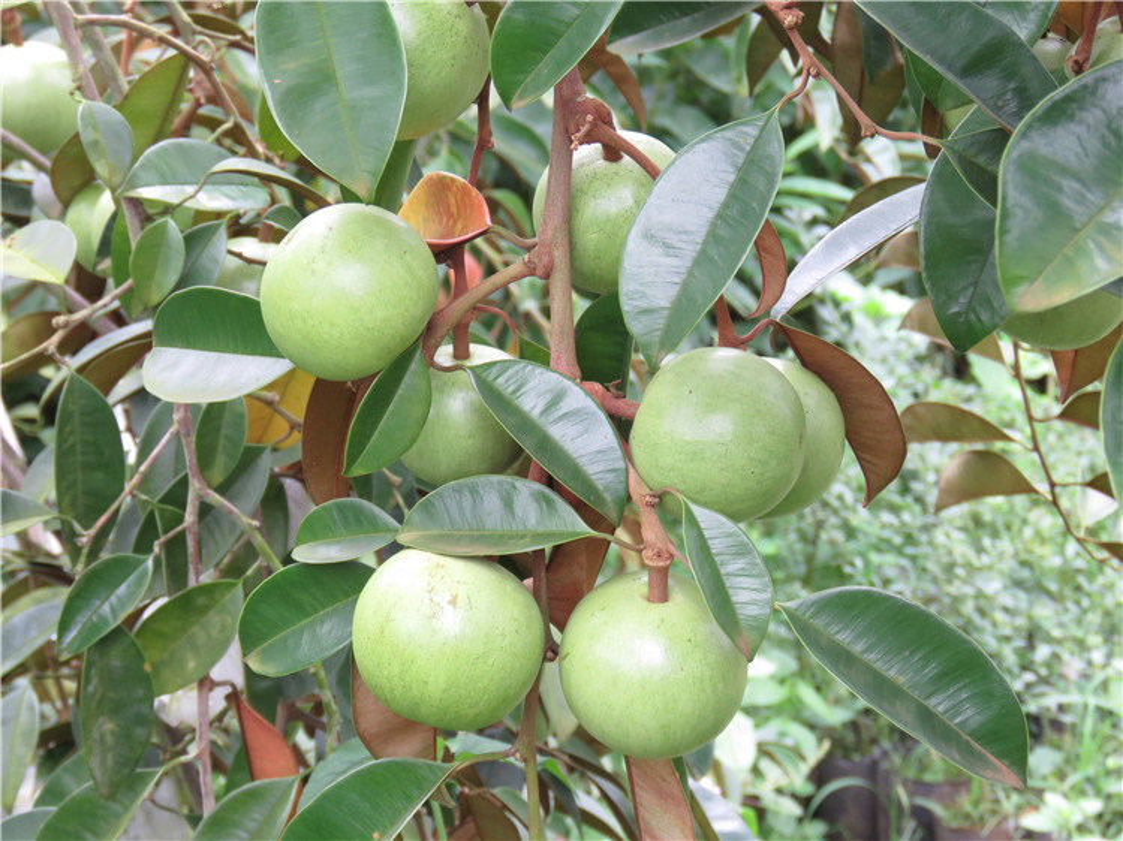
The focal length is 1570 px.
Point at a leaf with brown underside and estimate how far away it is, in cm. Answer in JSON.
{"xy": [857, 407], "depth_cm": 69.7}
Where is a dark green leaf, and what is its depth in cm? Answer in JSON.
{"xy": [698, 229], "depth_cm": 57.7}
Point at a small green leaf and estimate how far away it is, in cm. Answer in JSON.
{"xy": [918, 677], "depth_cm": 58.9}
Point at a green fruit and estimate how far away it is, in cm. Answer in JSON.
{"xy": [446, 639], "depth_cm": 59.2}
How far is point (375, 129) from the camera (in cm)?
57.7
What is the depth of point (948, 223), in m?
0.598
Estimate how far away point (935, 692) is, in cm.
58.6
